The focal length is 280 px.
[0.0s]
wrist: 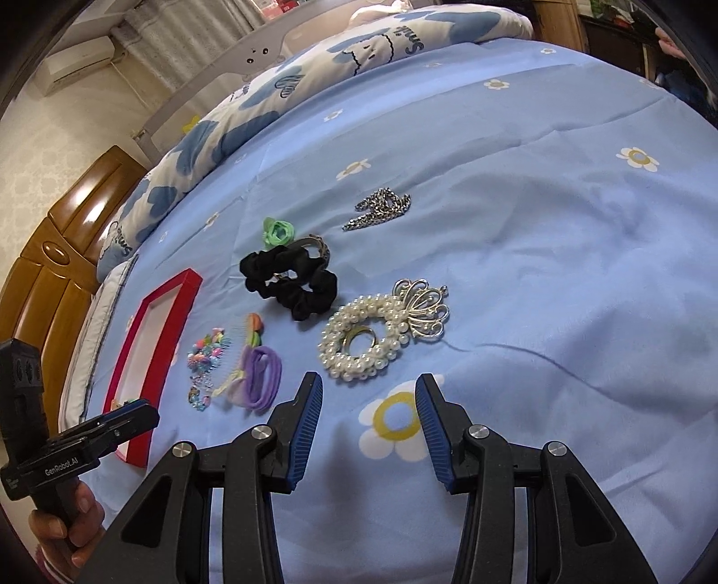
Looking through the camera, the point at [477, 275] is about 6.5 in away.
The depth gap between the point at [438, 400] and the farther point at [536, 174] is 3.2 in.
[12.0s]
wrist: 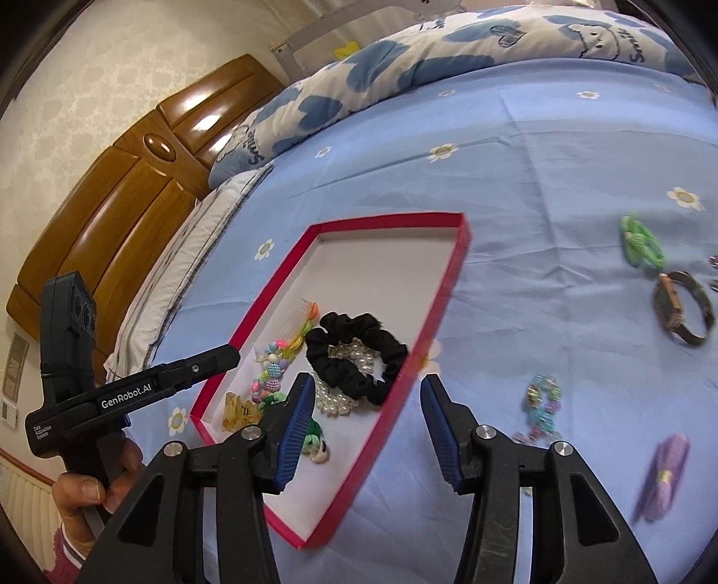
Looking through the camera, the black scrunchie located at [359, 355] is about 8.1 in away.
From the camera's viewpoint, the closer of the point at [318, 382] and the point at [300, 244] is the point at [318, 382].
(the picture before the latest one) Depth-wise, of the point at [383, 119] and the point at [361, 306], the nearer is the point at [361, 306].
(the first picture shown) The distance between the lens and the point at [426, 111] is 13.2 in.
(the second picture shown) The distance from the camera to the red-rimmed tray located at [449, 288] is 8.1 in.
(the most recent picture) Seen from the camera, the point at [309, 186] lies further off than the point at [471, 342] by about 12.1 in.
